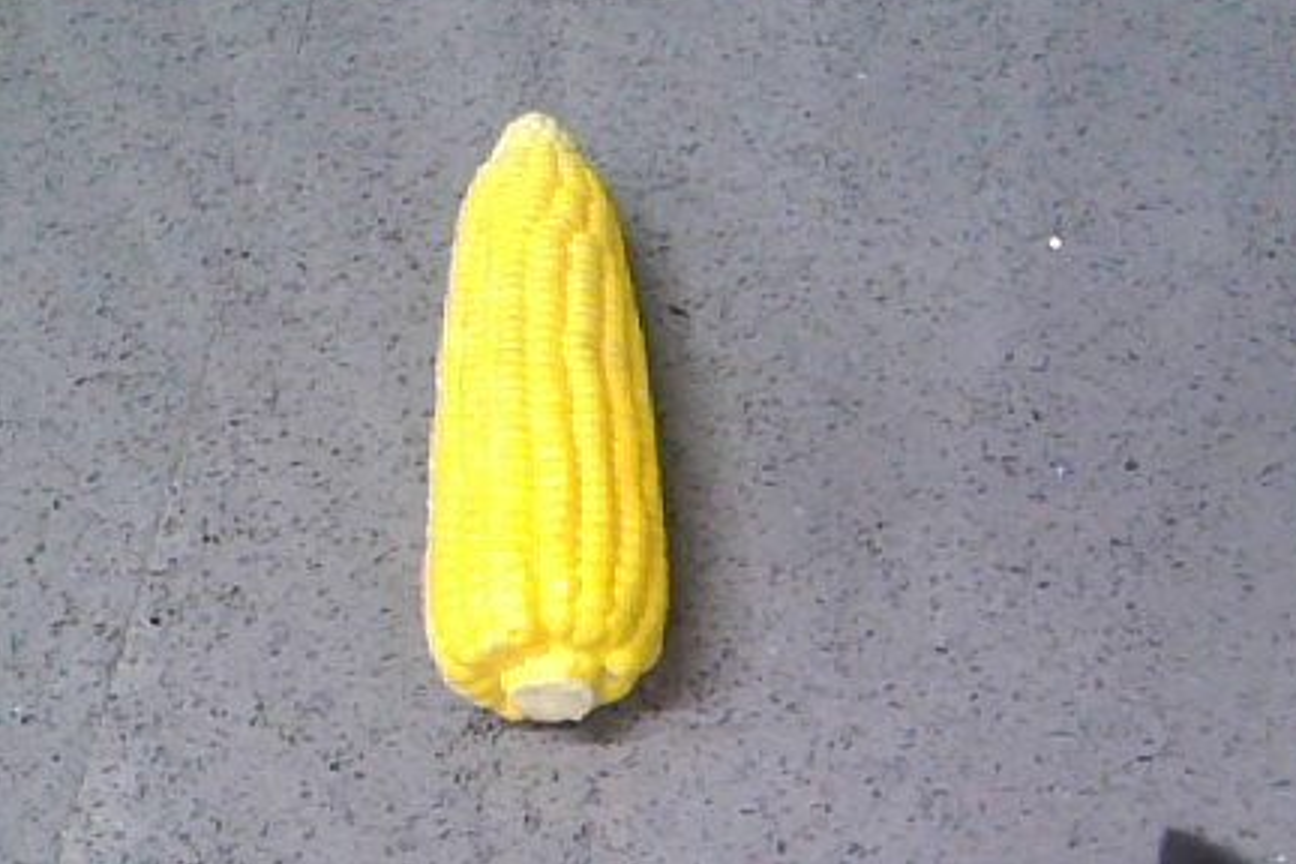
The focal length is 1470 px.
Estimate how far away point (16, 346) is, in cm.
39.3
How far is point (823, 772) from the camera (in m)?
0.32
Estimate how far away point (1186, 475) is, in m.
0.36
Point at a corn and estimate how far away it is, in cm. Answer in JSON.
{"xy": [544, 577], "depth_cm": 29.7}
